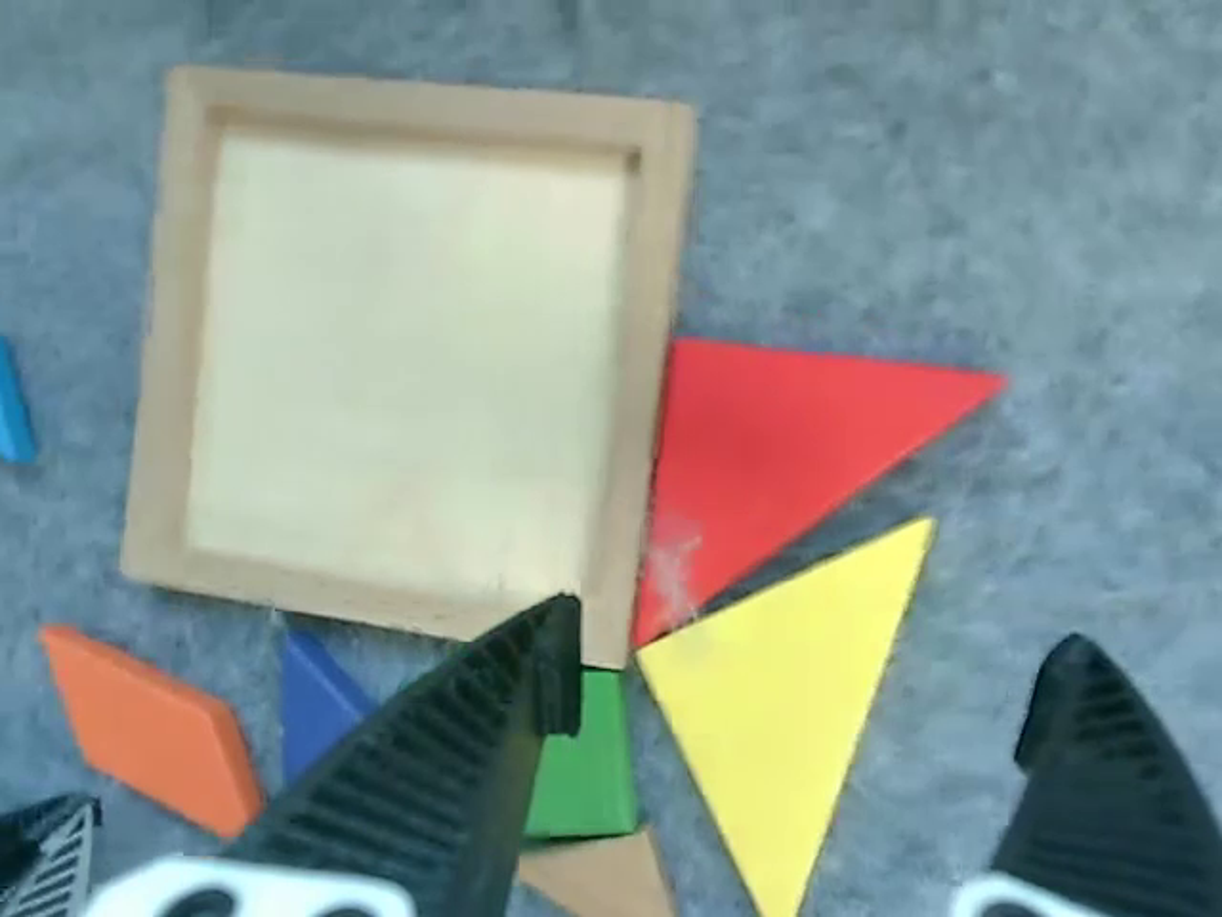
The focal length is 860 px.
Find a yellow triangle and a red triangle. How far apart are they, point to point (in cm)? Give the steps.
Yellow triangle: pixel (783, 709), depth ≈ 18.0 cm
Red triangle: pixel (783, 449), depth ≈ 17.9 cm
Offset across the image ≈ 5.4 cm
Depth offset = 18.0 - 17.9 = 0.1 cm
Straight-line distance = sqrt(offset across the image^2 + depth offset^2) = sqrt(5.4^2 + 0.1^2) = 5.4 cm
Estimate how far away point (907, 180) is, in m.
0.182
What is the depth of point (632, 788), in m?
0.190
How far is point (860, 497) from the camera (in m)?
0.184
